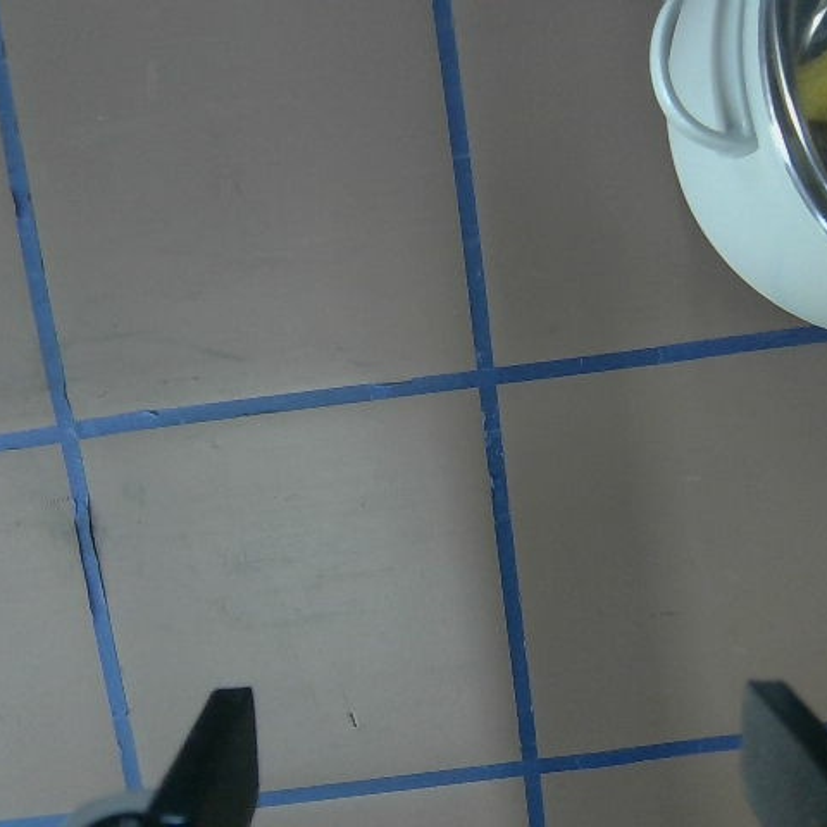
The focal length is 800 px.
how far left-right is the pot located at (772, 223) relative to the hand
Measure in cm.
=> 13.3 right
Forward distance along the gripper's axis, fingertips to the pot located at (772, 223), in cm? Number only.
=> 19.0
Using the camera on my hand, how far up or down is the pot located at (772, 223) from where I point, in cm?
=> 12.0 up
